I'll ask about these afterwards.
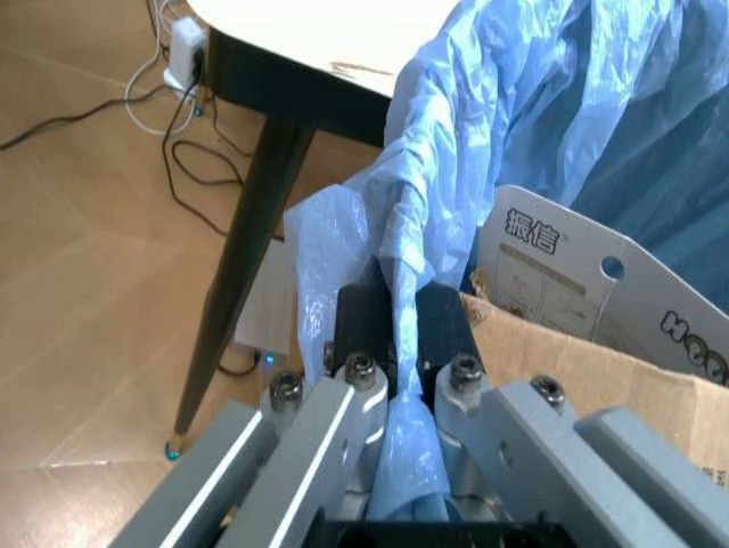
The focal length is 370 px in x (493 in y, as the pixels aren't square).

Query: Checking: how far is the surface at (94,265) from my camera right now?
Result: It's roughly 83.2 cm from the lens.
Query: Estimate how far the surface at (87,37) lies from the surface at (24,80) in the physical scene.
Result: The distance is about 20.8 cm.
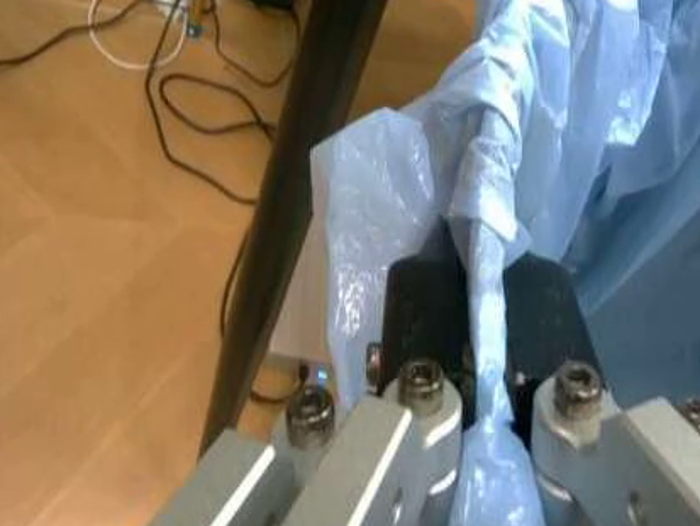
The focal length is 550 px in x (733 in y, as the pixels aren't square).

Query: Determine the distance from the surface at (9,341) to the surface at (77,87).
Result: My estimate is 38.9 cm.
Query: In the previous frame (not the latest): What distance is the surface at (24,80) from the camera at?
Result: 92.5 cm.
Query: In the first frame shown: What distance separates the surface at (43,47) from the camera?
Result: I'd say 98.1 cm.
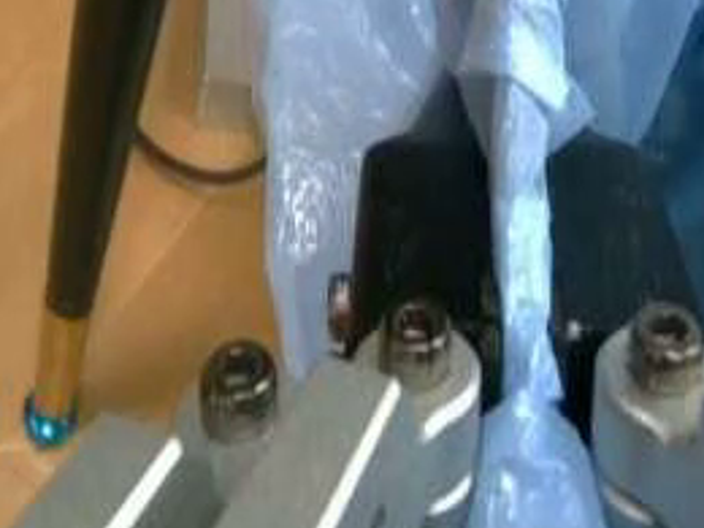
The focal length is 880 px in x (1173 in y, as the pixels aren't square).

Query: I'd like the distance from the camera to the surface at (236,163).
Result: The camera is 68.4 cm from the surface at (236,163).
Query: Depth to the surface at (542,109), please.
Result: It's about 10.4 cm away.
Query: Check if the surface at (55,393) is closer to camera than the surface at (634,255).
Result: nope
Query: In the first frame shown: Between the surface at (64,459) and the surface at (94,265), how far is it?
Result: Around 31.8 cm, point to point.
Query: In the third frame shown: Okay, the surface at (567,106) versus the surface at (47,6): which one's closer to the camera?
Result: Should be the surface at (567,106).
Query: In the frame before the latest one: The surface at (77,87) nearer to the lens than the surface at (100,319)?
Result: nope
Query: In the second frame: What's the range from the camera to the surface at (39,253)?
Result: 91.7 cm.
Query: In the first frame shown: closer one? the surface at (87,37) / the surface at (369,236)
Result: Closer: the surface at (369,236)
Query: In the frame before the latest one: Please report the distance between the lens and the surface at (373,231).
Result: I'd estimate 13.3 cm.
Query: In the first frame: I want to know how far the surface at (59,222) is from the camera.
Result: Estimated at 83.3 cm.
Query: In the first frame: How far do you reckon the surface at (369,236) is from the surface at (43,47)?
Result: The distance is about 129.1 cm.
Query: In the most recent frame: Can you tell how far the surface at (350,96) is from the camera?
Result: 13.3 cm.
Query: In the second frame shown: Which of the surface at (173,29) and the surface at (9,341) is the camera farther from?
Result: The farther one is the surface at (173,29).
